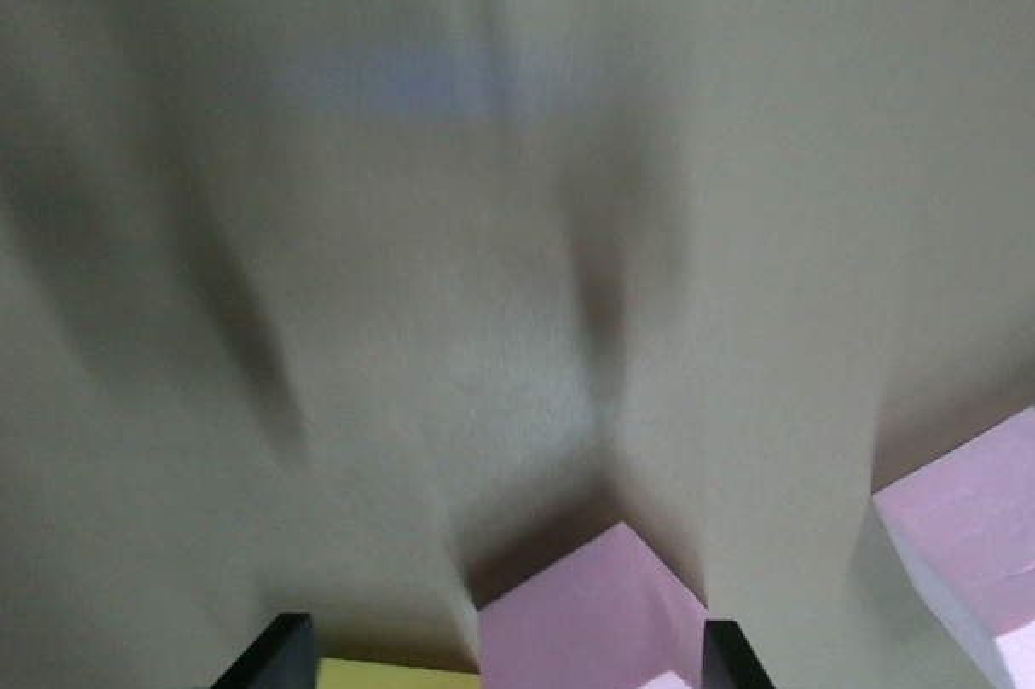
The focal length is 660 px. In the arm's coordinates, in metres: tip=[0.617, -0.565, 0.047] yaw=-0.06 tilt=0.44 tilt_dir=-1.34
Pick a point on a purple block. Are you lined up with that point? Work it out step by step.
Purple block: at (991, 522)
Spot straight below the gripper: (495, 515)
Error right in the picture ≈ 0.149 m
Error up in the picture ≈ 0.003 m
Picture right, in the arm's axes = (cos(yaw), sin(yaw)) = (cos(-0.06), sin(-0.06)) = (0.998, -0.060)
Picture up, in the arm's axes = (-sin(yaw), cos(yaw)) = (0.060, 0.998)
Move = error right · picture right + error up · picture up = 0.149 · (0.998, -0.060) + 0.003 · (0.060, 0.998) = (0.149, -0.006) m
New position = tip + move = (0.617, -0.565) + (0.149, -0.006) = (0.766, -0.571) m
Length of the move = √(0.149² + (-0.006)²) = 0.149 m
Lined up (within 0.02 m)? 0.149 ≥ 0.02, so no
